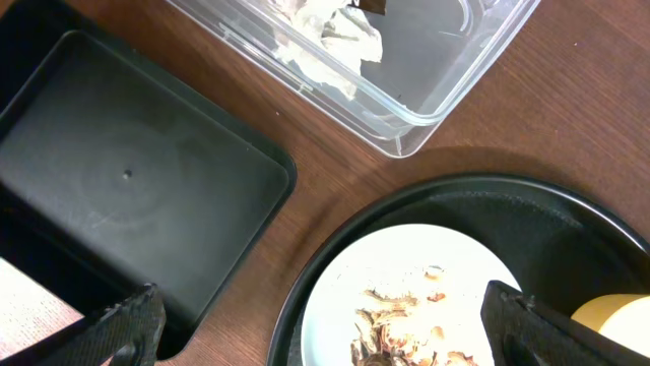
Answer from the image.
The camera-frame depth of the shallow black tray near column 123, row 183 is 29.3 centimeters.
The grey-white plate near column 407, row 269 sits 28.1 centimeters from the camera.
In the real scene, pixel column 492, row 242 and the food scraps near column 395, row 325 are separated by 11.2 centimeters, point to point.
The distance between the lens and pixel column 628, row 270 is 28.9 centimeters.
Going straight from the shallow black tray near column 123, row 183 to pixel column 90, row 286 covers 8.9 centimeters.
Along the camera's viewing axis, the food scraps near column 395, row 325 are 27.3 centimeters out.
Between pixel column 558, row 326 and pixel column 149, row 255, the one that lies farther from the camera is pixel column 149, row 255.
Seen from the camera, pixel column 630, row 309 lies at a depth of 24.1 centimeters.
